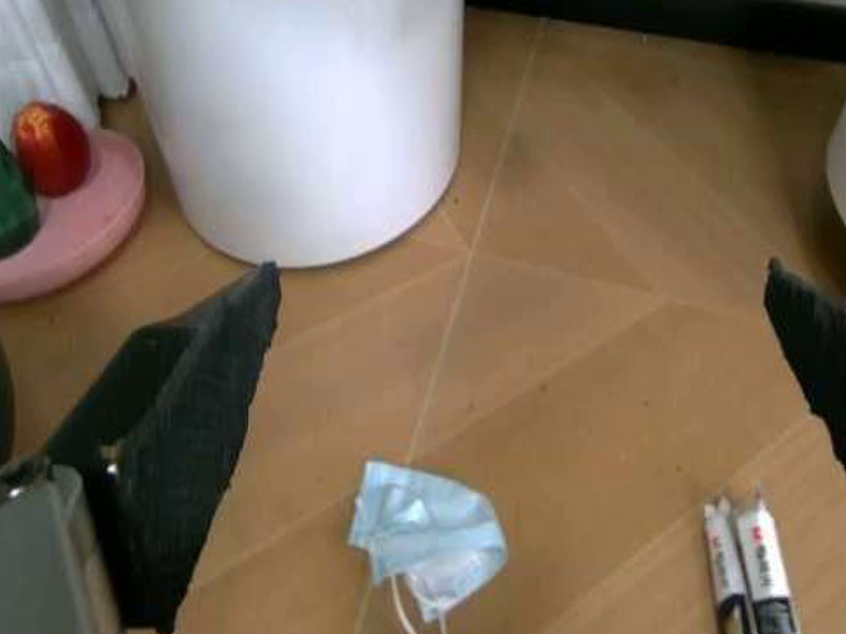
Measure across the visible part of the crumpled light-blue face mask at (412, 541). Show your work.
Actual span ~ 10.8 cm
Endpoints: (355, 499), (477, 590)
Span in the image = sqrt((477 - 355)**2 + (590 - 499)**2) = 152 px
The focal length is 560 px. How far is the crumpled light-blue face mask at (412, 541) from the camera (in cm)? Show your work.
Distance from the camera = focal length * actual span / span in the image = 560 * 10.8 / 152 = 39.8 cm
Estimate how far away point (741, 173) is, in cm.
67.6
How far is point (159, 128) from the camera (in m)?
0.551
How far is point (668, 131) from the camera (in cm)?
72.5
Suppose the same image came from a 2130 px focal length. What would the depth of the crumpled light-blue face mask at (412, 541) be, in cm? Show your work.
Distance from the camera = focal length * actual span / span in the image = 2130 * 10.8 / 152 = 151.3 cm
